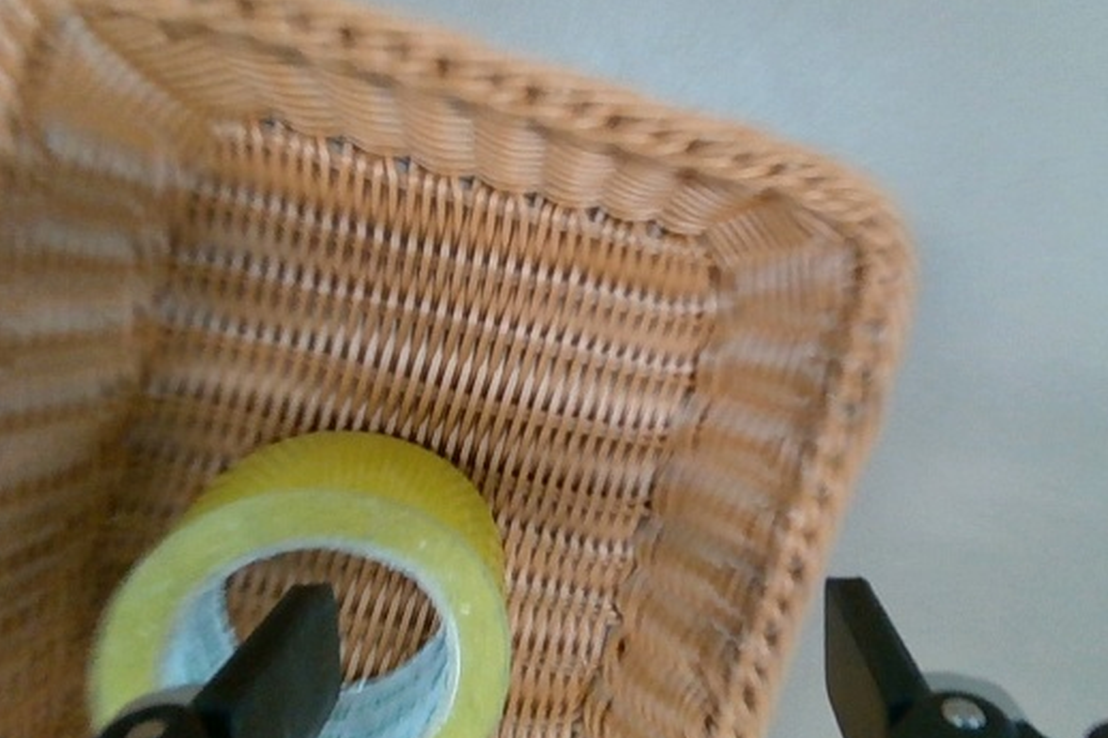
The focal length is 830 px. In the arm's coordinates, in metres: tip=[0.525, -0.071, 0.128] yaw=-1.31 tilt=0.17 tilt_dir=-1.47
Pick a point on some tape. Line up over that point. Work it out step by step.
Tape: at (480, 638)
Where the gripper would land: (543, 426)
Offset right in the image ≈ -0.022 m
Offset up in the image ≈ -0.043 m
Image right, in the arm's axes = (cos(yaw), sin(yaw)) = (cos(-1.31), sin(-1.31)) = (0.258, -0.966)
Image up, in the arm's axes = (-sin(yaw), cos(yaw)) = (0.966, 0.258)
Move = offset right × image right + offset up × image up = -0.022 × (0.258, -0.966) + (-0.043) × (0.966, 0.258) = (-0.047, 0.010) m
Target = tip + move = (0.525, -0.071) + (-0.047, 0.010) = (0.478, -0.061) m
Distance to move = √((-0.047)² + 0.010²) = 0.048 m
Lined up already (within 0.02 m)? 0.048 ≥ 0.02, so no
